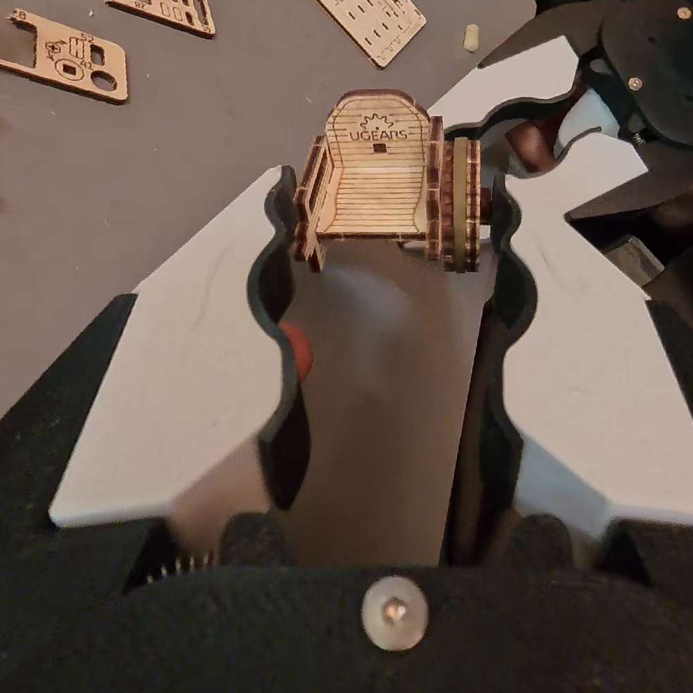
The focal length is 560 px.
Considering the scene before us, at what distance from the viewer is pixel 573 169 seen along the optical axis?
0.205 m

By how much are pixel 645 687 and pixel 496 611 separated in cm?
1.3

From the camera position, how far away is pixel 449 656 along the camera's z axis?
0.175ft

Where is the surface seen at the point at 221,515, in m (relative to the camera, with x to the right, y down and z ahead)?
(-0.014, 0.018, 0.073)

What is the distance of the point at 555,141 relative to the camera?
0.244m

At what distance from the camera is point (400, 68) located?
0.281 metres

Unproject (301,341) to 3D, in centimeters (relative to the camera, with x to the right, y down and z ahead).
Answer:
(-1.2, -0.4, 17.5)

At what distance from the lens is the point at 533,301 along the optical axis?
91 mm

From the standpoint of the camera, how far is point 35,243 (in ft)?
0.453

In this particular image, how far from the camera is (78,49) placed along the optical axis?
6.16 inches

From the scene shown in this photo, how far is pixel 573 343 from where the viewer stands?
0.269 ft

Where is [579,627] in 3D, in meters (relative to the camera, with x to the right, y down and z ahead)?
(0.021, 0.024, 0.053)

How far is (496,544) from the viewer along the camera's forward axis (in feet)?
0.662
